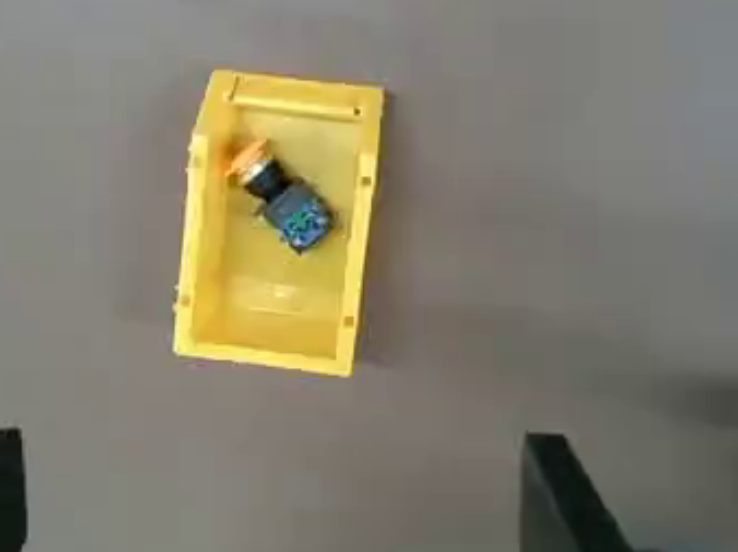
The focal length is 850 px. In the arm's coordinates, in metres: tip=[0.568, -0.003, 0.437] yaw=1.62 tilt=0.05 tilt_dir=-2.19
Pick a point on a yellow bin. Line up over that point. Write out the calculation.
Yellow bin: at (197, 271)
Spot straight below the gripper: (348, 186)
Gap right in the picture ≈ -0.092 m
Gap up in the picture ≈ -0.049 m
Picture right, in the arm's axes = (cos(yaw), sin(yaw)) = (cos(1.62), sin(1.62)) = (-0.049, 0.999)
Picture up, in the arm's axes = (-sin(yaw), cos(yaw)) = (-0.999, -0.049)
Move = gap right × picture right + gap up × picture up = -0.092 × (-0.049, 0.999) + (-0.049) × (-0.999, -0.049) = (0.053, -0.090) m
Goal = tip + move = (0.568, -0.003) + (0.053, -0.090) = (0.621, -0.093) m
Length of the move = √(0.053² + (-0.090)²) = 0.104 m
Lined up already (within 0.02 m)? 0.104 ≥ 0.02, so no
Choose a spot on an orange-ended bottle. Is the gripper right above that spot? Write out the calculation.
Orange-ended bottle: at (276, 195)
Spot straight below the gripper: (348, 186)
Gap right in the picture ≈ -0.047 m
Gap up in the picture ≈ -0.006 m
Picture right, in the arm's axes = (cos(yaw), sin(yaw)) = (cos(1.62), sin(1.62)) = (-0.049, 0.999)
Picture up, in the arm's axes = (-sin(yaw), cos(yaw)) = (-0.999, -0.049)
Move = gap right × picture right + gap up × picture up = -0.047 × (-0.049, 0.999) + (-0.006) × (-0.999, -0.049) = (0.008, -0.047) m
Goal = tip + move = (0.568, -0.003) + (0.008, -0.047) = (0.576, -0.050) m
Length of the move = √(0.008² + (-0.047)²) = 0.048 m
Lined up (within 0.02 m)? 0.048 ≥ 0.02, so no
